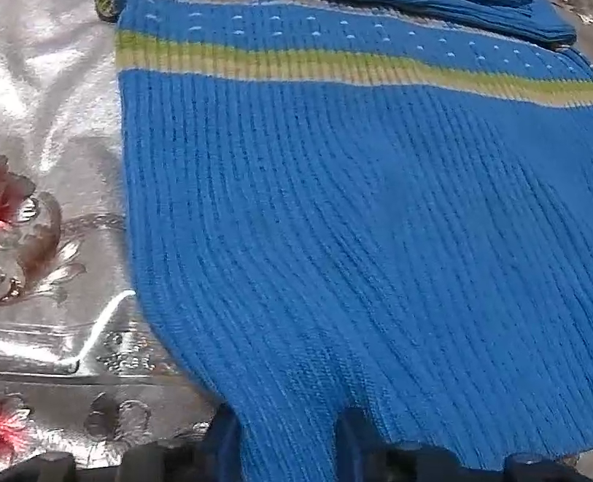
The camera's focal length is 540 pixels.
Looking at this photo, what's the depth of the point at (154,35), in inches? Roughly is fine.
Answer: Close to 10in.
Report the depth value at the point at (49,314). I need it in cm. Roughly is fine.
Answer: Maybe 17cm.
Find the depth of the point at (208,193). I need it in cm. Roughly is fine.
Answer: The camera is 21cm from the point at (208,193).
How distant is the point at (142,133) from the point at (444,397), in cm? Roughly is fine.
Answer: They're about 16cm apart.
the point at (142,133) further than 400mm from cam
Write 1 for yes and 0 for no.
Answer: 0
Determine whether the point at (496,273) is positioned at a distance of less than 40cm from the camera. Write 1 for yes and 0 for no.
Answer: 1
